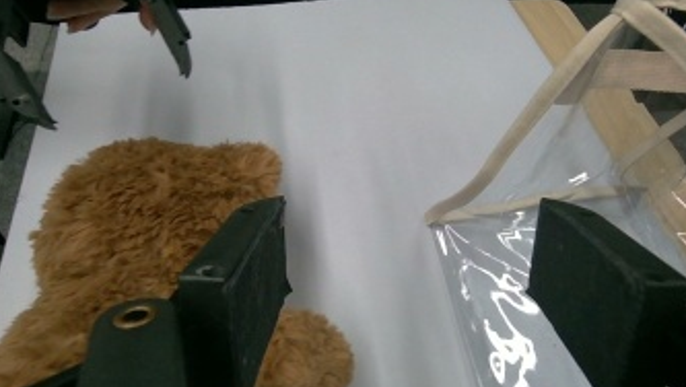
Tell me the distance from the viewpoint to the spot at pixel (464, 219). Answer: 35.7 centimeters
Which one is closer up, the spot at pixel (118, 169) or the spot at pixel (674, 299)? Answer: the spot at pixel (674, 299)
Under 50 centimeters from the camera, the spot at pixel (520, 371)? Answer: yes
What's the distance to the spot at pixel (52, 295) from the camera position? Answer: 21.0 centimeters
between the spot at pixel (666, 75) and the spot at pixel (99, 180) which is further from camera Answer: the spot at pixel (666, 75)
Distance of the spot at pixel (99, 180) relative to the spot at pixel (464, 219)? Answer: 25.6 centimeters
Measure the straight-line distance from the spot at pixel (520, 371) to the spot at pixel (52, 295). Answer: 27.4 centimeters
